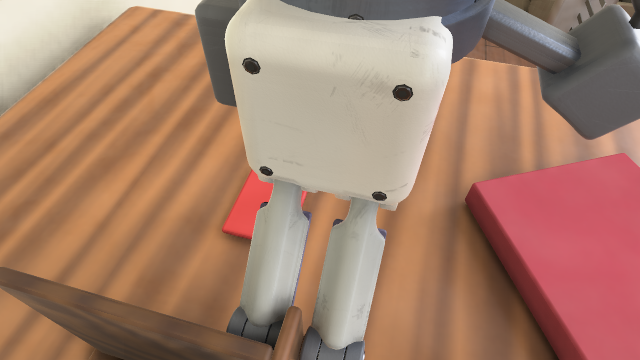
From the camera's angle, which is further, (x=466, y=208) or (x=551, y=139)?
(x=551, y=139)

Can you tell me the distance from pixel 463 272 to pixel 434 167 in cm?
8.4

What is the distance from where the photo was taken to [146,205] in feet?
0.856

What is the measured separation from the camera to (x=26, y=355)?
20.0 cm

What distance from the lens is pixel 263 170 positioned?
0.113 m

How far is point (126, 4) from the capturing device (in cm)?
47.2

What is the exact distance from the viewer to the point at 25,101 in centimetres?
32.7

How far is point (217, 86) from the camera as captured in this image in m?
0.129

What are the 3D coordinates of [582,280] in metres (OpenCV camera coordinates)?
(0.144, 0.055, 0.209)

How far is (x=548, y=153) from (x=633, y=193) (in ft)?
0.205

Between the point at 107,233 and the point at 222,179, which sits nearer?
the point at 107,233

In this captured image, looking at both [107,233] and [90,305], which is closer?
[90,305]

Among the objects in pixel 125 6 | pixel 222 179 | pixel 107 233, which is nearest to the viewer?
pixel 107 233

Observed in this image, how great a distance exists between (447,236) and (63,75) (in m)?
0.360

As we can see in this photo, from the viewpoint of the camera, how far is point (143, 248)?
0.240m

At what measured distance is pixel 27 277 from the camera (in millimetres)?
127

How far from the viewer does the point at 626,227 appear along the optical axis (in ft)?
0.757

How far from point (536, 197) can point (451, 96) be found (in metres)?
0.129

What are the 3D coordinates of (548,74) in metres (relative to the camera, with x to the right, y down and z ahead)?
(0.065, -0.030, 0.108)

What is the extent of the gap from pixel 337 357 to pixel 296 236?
0.040 meters

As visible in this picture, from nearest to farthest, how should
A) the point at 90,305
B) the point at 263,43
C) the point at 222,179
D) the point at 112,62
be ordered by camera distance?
the point at 263,43 → the point at 90,305 → the point at 222,179 → the point at 112,62

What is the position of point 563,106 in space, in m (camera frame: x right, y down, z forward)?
(0.067, -0.020, 0.106)

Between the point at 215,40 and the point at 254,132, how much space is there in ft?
0.114
